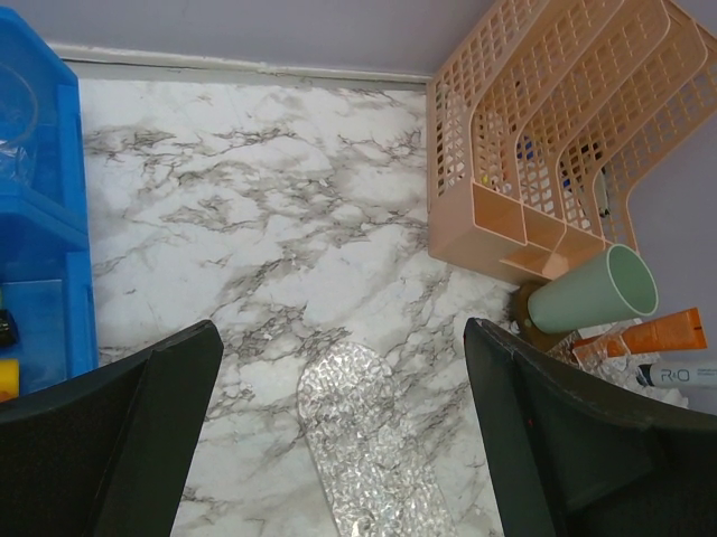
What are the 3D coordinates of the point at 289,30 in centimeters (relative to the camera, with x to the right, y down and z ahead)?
(-9.0, -29.9, 53.4)

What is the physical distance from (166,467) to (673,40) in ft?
2.52

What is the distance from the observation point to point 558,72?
1.836 ft

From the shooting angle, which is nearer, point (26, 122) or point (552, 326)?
point (26, 122)

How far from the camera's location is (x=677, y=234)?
0.72 metres

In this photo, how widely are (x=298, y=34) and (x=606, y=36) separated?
42.2 centimetres

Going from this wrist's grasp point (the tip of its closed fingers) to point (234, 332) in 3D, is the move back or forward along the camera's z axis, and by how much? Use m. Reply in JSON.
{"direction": "forward", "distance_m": 0.262}

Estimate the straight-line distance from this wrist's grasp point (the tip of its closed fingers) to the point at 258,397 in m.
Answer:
0.28

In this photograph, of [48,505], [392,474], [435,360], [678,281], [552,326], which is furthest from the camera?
[678,281]

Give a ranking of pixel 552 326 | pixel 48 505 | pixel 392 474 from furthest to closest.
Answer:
pixel 552 326 > pixel 392 474 > pixel 48 505

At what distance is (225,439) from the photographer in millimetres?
372

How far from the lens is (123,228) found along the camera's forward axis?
1.306 ft

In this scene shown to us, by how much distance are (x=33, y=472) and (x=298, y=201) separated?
1.485 feet

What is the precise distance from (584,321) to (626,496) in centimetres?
51.2

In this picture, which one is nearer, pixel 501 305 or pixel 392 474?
pixel 392 474

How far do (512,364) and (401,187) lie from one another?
1.658ft

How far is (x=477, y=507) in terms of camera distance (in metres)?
0.46

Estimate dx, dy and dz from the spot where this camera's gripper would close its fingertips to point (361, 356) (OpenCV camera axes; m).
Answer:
(0.006, 0.068, 0.315)

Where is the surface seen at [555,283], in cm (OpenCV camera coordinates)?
(24.1, 1.1, 54.7)

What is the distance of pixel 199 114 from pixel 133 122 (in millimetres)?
70

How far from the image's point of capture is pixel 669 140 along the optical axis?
65.6 cm

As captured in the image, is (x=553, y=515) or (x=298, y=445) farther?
(x=298, y=445)

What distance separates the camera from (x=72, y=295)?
1.012ft

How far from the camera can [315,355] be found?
44.0 cm

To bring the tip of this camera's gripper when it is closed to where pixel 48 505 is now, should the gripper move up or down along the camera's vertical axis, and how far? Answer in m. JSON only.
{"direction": "down", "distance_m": 0.018}

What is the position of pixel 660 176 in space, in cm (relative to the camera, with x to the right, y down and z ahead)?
(49.6, -16.4, 72.4)

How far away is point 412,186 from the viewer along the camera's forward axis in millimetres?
603
